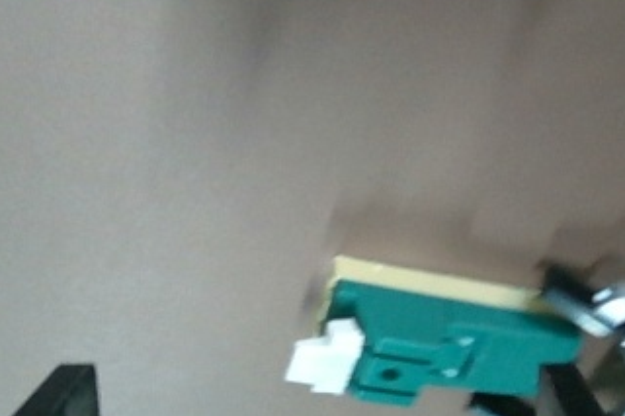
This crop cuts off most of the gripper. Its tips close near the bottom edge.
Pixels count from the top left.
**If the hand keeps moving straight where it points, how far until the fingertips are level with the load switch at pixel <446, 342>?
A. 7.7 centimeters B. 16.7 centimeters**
B

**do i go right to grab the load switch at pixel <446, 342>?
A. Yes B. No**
A

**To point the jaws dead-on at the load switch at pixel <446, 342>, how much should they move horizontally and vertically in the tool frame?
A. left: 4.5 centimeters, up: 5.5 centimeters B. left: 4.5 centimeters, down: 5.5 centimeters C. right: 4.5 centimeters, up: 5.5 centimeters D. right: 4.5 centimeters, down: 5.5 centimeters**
D

